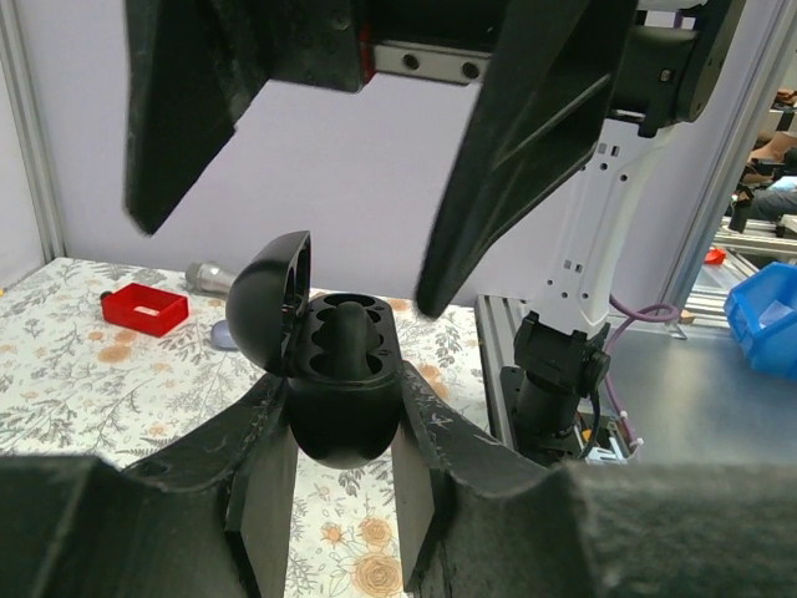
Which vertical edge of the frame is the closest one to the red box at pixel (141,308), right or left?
Left.

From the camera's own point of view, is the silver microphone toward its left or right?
Left.

